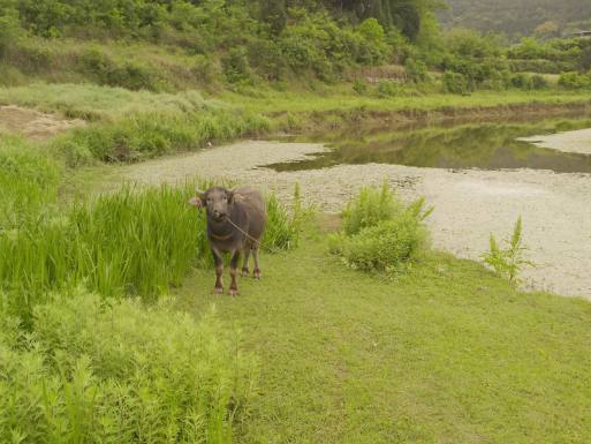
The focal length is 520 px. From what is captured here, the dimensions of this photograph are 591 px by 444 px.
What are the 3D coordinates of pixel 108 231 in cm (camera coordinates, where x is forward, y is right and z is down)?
(506, -188, 9)

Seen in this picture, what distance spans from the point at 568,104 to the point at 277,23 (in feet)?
77.6

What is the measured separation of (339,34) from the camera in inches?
1568

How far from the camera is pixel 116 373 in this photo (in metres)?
2.84

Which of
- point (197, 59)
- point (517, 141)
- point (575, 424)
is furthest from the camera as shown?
point (197, 59)

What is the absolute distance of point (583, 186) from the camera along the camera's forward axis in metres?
12.1

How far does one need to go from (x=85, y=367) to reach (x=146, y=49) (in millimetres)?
29495

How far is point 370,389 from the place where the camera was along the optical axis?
3667 millimetres

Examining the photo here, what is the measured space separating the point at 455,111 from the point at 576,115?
9.77m

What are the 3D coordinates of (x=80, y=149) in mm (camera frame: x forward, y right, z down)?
(11413, -4903, -1653)

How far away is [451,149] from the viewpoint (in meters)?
19.6

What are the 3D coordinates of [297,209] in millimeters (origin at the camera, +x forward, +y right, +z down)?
(7441, 26, -182)

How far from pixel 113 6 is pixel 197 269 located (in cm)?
2907

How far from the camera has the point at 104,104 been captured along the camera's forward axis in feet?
55.4

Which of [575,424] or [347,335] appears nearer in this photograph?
[575,424]

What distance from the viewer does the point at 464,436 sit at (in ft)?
10.7

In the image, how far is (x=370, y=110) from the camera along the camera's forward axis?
28860 mm

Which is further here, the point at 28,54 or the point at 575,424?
the point at 28,54

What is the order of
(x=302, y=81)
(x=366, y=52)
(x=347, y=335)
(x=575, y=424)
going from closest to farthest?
(x=575, y=424) < (x=347, y=335) < (x=302, y=81) < (x=366, y=52)

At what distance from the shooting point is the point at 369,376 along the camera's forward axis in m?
3.82

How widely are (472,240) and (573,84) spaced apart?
50.3 meters

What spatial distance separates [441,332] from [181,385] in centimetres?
258

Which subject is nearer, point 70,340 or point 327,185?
point 70,340
